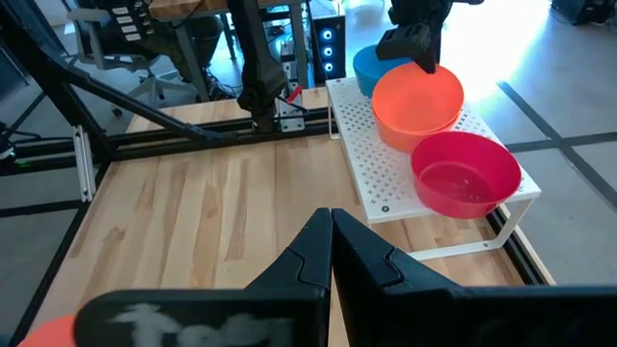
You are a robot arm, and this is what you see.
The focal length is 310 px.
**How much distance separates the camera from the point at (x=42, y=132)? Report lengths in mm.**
2251 mm

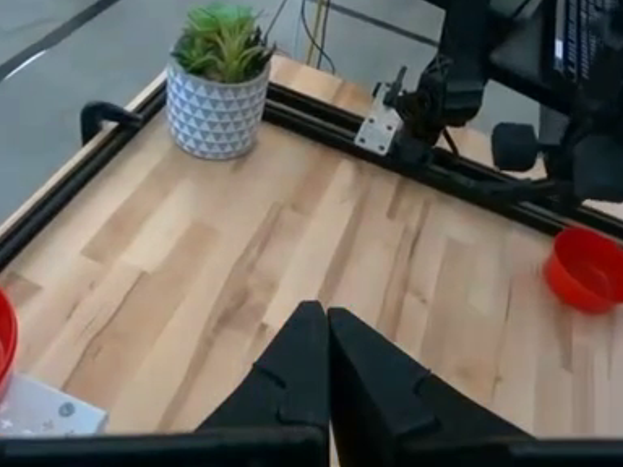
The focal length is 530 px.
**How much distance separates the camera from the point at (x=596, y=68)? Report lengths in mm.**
480 mm

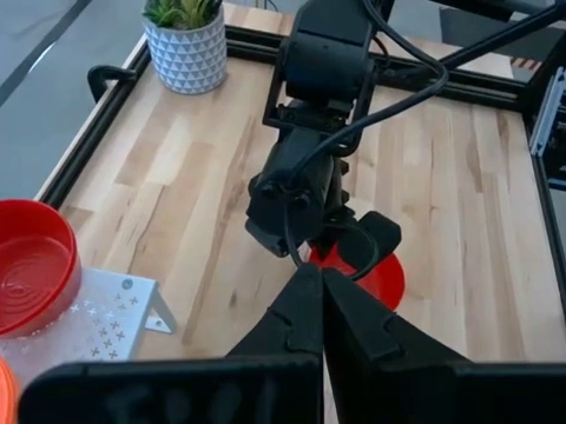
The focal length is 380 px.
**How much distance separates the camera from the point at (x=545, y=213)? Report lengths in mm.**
601 mm

